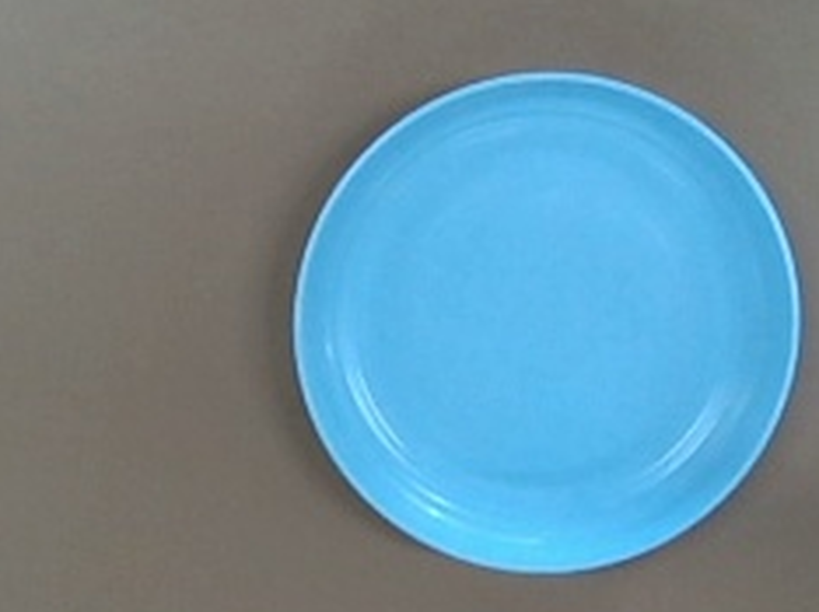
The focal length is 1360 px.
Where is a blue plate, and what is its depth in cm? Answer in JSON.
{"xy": [544, 316], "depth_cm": 54.9}
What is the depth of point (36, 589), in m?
0.572
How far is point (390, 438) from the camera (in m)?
0.554
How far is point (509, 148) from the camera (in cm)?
53.7
